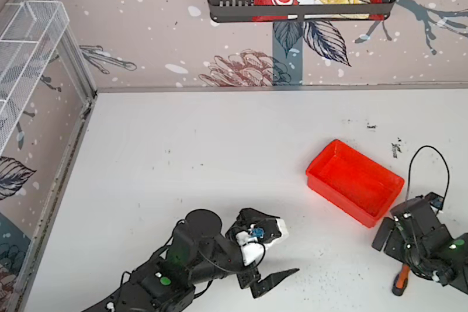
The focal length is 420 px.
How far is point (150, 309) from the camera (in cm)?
56.9
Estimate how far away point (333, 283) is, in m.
0.877
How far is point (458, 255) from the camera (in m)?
0.626
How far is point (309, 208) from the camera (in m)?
0.993
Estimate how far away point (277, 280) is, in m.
0.691
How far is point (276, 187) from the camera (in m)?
1.026
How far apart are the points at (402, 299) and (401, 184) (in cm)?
24.5
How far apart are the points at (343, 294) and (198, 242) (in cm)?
39.6
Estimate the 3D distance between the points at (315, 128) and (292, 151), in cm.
9.3
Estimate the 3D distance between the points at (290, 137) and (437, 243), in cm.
51.2
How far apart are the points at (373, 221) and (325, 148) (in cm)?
20.5
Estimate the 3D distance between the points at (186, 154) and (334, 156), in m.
0.379
